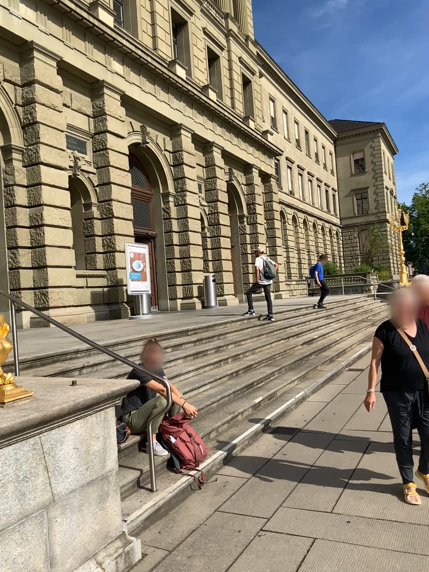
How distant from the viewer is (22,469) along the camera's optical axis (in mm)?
2406

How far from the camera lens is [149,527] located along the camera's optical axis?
339 centimetres

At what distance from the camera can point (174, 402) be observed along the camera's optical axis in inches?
174

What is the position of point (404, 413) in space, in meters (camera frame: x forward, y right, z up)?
(3.60, 1.44, -1.01)

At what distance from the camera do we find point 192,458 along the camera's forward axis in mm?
4324

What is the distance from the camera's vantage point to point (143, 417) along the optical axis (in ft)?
14.1

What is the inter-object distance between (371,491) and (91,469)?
2.22m

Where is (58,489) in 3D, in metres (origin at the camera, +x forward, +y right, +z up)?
(2.61, -0.85, -1.15)

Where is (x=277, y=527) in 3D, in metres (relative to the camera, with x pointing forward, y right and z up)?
(3.27, 0.44, -1.70)

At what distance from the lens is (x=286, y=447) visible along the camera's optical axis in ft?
15.5

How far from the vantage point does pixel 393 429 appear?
3.68 m

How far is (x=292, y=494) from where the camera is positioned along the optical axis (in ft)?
12.5

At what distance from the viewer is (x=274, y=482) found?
13.3 ft

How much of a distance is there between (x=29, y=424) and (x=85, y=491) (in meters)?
0.69
